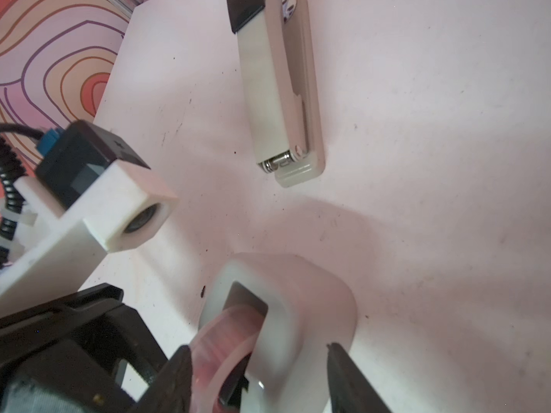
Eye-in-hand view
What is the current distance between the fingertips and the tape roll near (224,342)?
2.3 centimetres.
